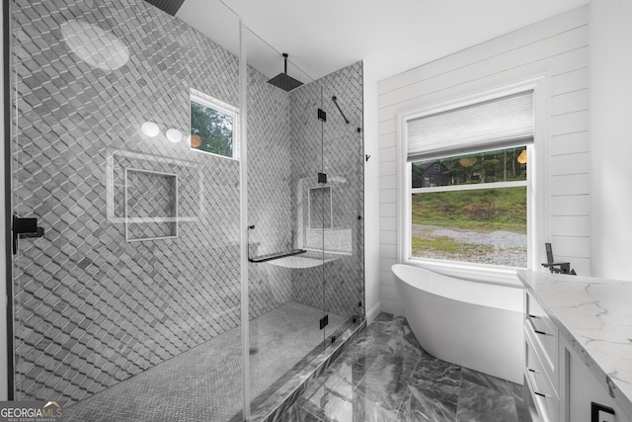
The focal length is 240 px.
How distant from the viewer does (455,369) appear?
1858 mm

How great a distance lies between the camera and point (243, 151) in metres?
1.51

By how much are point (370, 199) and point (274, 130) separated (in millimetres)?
1438

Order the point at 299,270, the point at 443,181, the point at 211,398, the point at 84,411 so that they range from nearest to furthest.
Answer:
the point at 84,411 < the point at 211,398 < the point at 299,270 < the point at 443,181

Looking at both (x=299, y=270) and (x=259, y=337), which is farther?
(x=299, y=270)

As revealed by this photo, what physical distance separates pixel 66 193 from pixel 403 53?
9.45ft

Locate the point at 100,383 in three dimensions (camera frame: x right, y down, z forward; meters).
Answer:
(-1.03, 0.83, 1.15)

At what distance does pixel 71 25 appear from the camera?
3.36 feet

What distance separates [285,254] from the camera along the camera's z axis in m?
1.86

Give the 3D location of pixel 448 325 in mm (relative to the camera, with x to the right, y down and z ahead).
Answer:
(1031, 889, 1872)

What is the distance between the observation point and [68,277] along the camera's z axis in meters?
1.07

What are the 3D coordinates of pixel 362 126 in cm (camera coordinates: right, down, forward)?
(51, -93, 263)

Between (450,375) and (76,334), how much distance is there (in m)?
2.31

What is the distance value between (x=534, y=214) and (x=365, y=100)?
194 cm

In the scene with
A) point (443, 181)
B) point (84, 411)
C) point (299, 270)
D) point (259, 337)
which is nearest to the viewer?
point (84, 411)

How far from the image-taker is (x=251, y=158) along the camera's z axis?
1.62m

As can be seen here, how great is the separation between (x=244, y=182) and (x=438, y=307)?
5.71ft

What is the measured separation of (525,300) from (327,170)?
169 cm

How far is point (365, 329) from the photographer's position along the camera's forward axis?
2525 mm

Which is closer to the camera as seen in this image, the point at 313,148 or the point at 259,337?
the point at 259,337

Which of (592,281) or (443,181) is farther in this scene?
(443,181)

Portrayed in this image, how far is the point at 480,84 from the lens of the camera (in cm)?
238

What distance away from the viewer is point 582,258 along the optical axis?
1.93 m
